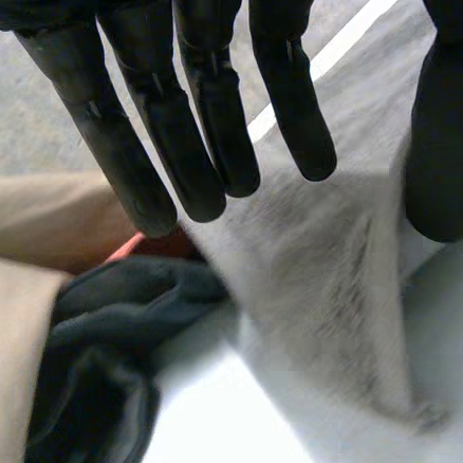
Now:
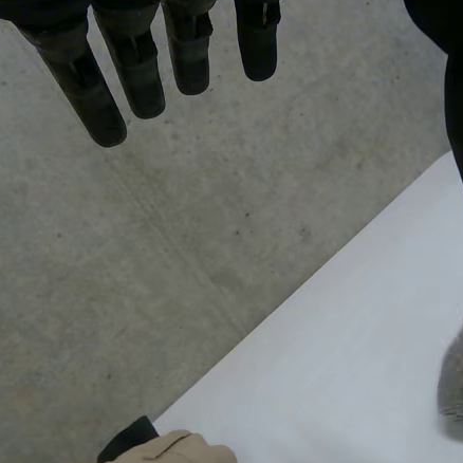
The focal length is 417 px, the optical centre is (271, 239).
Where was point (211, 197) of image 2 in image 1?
out of view
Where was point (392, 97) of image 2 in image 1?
out of view
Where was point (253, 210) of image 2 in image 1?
out of view
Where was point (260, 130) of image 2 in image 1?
out of view
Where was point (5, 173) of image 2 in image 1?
out of view
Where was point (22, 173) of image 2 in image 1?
out of view
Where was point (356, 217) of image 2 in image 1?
out of view
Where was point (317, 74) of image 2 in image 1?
out of view
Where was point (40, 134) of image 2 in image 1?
out of view
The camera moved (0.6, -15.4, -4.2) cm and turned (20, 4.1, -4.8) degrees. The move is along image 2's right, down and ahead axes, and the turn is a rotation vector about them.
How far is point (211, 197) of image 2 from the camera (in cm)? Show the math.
Same point in image 1: out of view, so can't triangulate
Estimated depth ≈ 73.4 cm
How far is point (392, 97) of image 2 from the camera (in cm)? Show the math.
Same point in image 1: out of view, so can't triangulate
Estimated depth ≈ 94.1 cm
